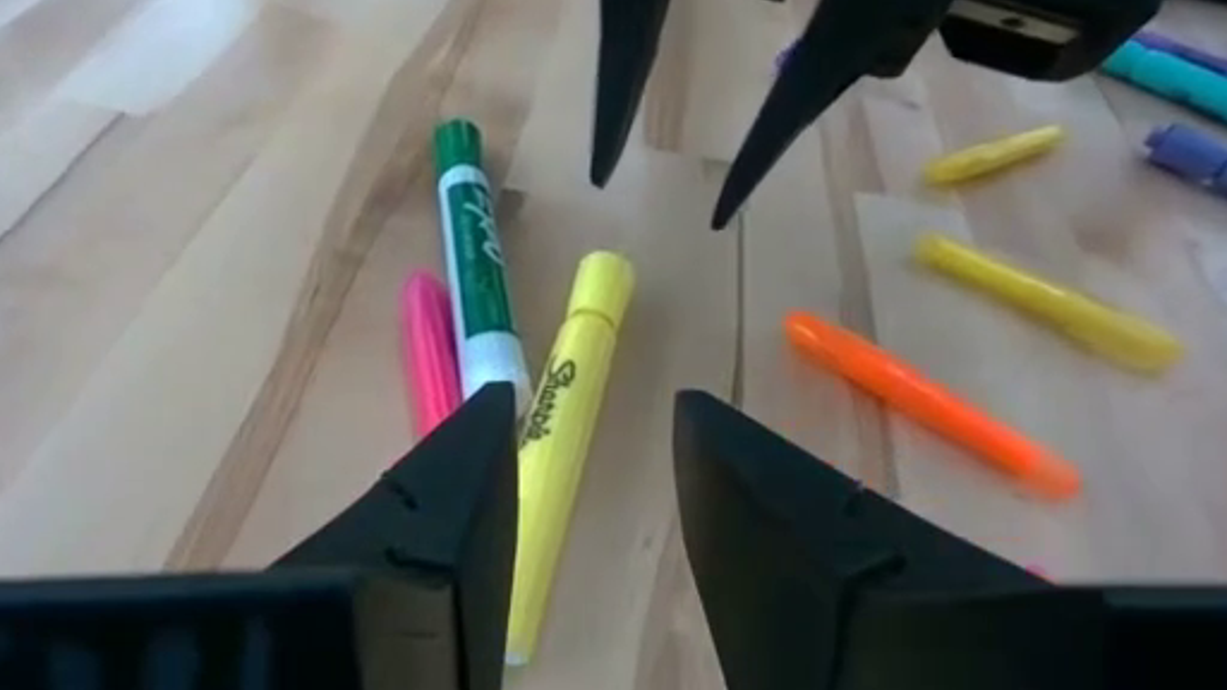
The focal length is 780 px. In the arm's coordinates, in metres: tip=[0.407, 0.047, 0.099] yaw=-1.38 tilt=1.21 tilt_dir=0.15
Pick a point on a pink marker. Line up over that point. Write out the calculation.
Pink marker: at (422, 300)
Spot straight below the gripper: (536, 680)
Gap right in the picture ~ -0.035 m
Gap up in the picture ~ 0.098 m
Picture right, in the arm's axes = (cos(yaw), sin(yaw)) = (cos(-1.38), sin(-1.38)) = (0.190, -0.982)
Picture up, in the arm's axes = (-sin(yaw), cos(yaw)) = (0.982, 0.190)
Move = gap right * picture right + gap up * picture up = -0.035 * (0.190, -0.982) + 0.098 * (0.982, 0.190) = (0.090, 0.053) m
Goal = tip + move = (0.407, 0.047) + (0.090, 0.053) = (0.497, 0.100) m
Distance to move = sqrt(0.090**2 + 0.053**2) = 0.104 m
Lined up before moving (within 0.02 m)? 0.104 >= 0.02, so no
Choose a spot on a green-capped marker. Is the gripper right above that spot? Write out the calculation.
Green-capped marker: at (492, 362)
Spot straight below the gripper: (536, 680)
Gap right in the picture ~ -0.014 m
Gap up in the picture ~ 0.070 m
Picture right, in the arm's axes = (cos(yaw), sin(yaw)) = (cos(-1.38), sin(-1.38)) = (0.190, -0.982)
Picture up, in the arm's axes = (-sin(yaw), cos(yaw)) = (0.982, 0.190)
Move = gap right * picture right + gap up * picture up = -0.014 * (0.190, -0.982) + 0.070 * (0.982, 0.190) = (0.066, 0.027) m
Goal = tip + move = (0.407, 0.047) + (0.066, 0.027) = (0.473, 0.074) m
Distance to move = sqrt(0.066**2 + 0.027**2) = 0.071 m
Lined up (within 0.02 m)? 0.071 >= 0.02, so no
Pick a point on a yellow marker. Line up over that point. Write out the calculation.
Yellow marker: at (1120, 336)
Spot straight below the gripper: (536, 680)
Gap right in the picture ~ 0.191 m
Gap up in the picture ~ 0.110 m
Picture right, in the arm's axes = (cos(yaw), sin(yaw)) = (cos(-1.38), sin(-1.38)) = (0.190, -0.982)
Picture up, in the arm's axes = (-sin(yaw), cos(yaw)) = (0.982, 0.190)
Move = gap right * picture right + gap up * picture up = 0.191 * (0.190, -0.982) + 0.110 * (0.982, 0.190) = (0.144, -0.167) m
Goal = tip + move = (0.407, 0.047) + (0.144, -0.167) = (0.551, -0.120) m
Distance to move = sqrt(0.144**2 + (-0.167)**2) = 0.221 m
Lined up before moving (within 0.02 m)? 0.221 >= 0.02, so no
